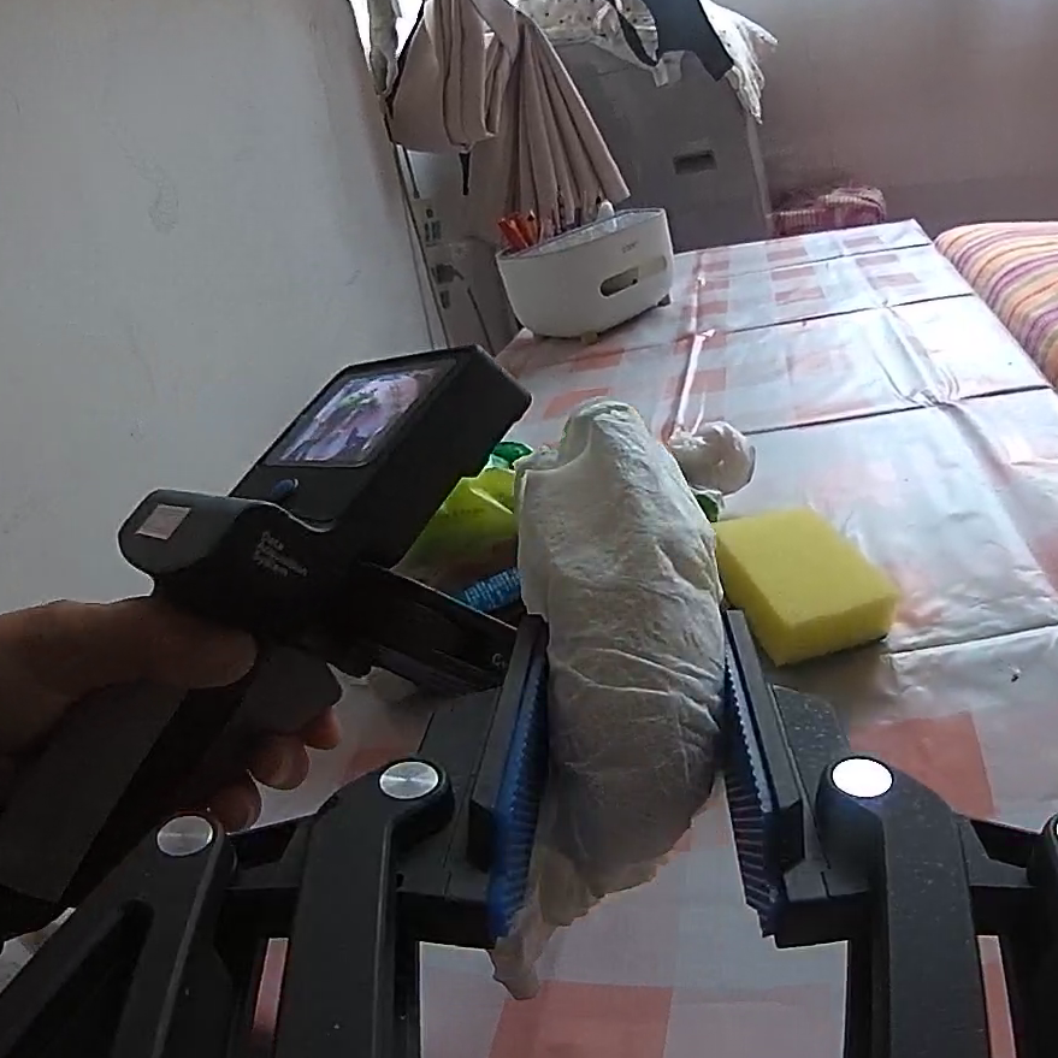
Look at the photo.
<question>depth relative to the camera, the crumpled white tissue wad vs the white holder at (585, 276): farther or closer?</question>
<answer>closer</answer>
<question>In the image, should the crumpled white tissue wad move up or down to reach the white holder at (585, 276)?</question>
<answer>up</answer>
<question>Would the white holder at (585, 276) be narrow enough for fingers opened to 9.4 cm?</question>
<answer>no</answer>
